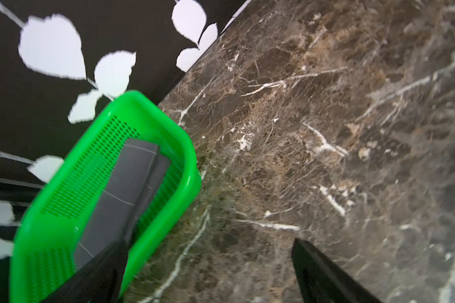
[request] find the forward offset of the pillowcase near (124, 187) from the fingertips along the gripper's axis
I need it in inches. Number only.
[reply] 8.0
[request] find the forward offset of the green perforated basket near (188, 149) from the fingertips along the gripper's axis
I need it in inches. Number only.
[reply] 6.5
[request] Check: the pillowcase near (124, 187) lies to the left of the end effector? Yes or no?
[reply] yes
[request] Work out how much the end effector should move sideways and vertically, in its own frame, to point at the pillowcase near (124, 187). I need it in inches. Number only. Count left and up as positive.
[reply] [6.4, -4.7]
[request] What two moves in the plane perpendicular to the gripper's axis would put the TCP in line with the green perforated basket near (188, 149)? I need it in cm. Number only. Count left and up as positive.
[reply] [3.2, -2.4]
